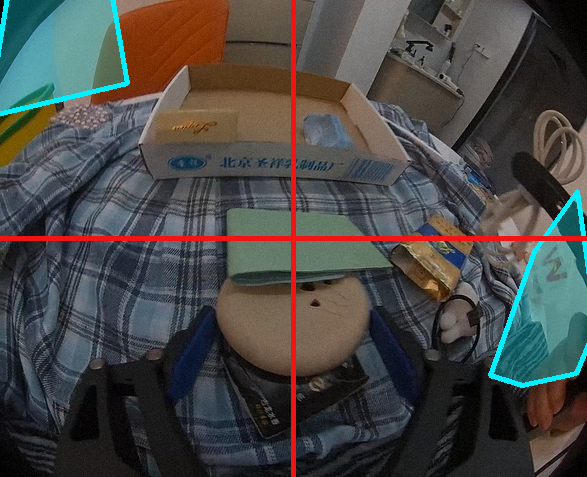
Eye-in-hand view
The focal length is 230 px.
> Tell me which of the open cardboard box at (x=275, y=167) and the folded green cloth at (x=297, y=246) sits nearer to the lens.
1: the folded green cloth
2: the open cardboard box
1
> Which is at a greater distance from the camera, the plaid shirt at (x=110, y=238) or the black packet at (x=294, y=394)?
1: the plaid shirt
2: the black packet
1
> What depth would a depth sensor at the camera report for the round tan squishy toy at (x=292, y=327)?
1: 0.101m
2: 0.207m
1
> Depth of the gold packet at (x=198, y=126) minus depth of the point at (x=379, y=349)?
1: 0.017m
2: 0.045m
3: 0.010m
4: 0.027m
4
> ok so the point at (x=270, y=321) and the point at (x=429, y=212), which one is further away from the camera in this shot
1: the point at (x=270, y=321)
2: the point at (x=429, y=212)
2
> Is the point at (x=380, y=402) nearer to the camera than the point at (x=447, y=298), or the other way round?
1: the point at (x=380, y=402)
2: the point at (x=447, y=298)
1
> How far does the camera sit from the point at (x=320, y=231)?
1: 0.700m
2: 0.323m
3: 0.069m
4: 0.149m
4
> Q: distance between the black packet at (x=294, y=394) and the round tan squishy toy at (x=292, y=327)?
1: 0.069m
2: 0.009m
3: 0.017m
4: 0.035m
4
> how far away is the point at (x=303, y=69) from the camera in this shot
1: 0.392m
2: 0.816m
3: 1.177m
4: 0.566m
3
